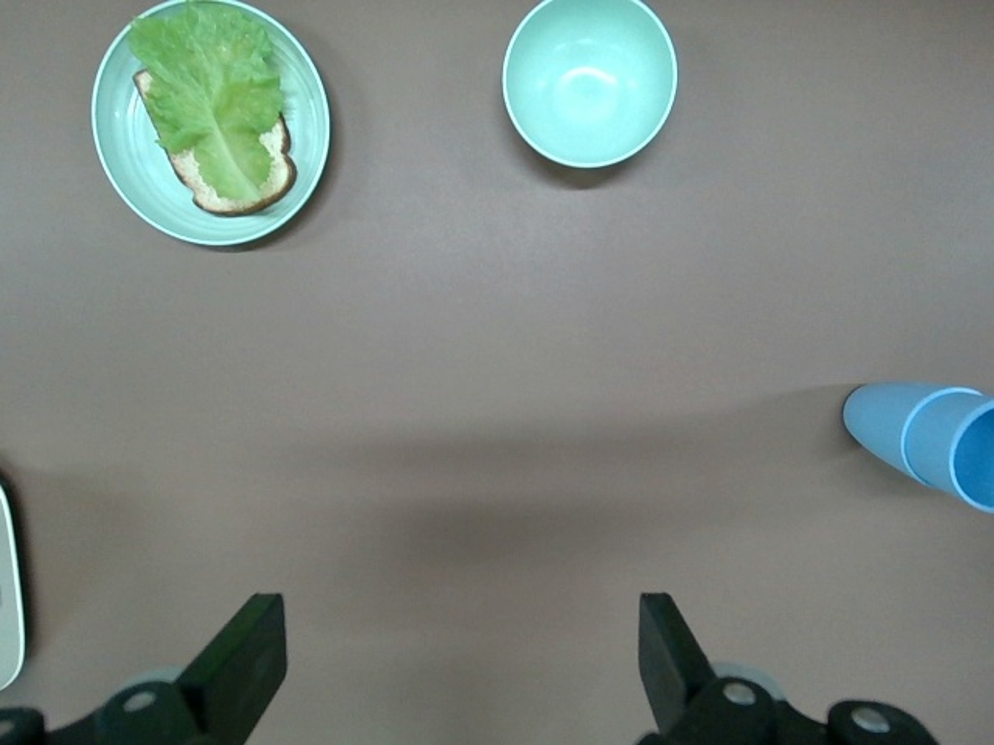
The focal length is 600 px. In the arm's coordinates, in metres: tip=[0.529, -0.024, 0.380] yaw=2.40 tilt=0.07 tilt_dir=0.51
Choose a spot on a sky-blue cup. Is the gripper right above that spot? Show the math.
Sky-blue cup: pixel (929, 430)
Spot straight below the gripper: (500, 381)
Gap right in the image: about 0.311 m
Gap up in the image: about -0.021 m
Image right, in the arm's axes = (cos(yaw), sin(yaw)) = (cos(2.40), sin(2.40)) = (-0.737, 0.675)
Image up, in the arm's axes = (-sin(yaw), cos(yaw)) = (-0.675, -0.737)
Move = gap right * image right + gap up * image up = 0.311 * (-0.737, 0.675) + (-0.021) * (-0.675, -0.737) = (-0.215, 0.225) m
Goal = tip + move = (0.529, -0.024) + (-0.215, 0.225) = (0.314, 0.201) m
Length of the move = sqrt((-0.215)^2 + 0.225^2) = 0.311 m
Lined up (within 0.02 m)? 0.311 >= 0.02, so no
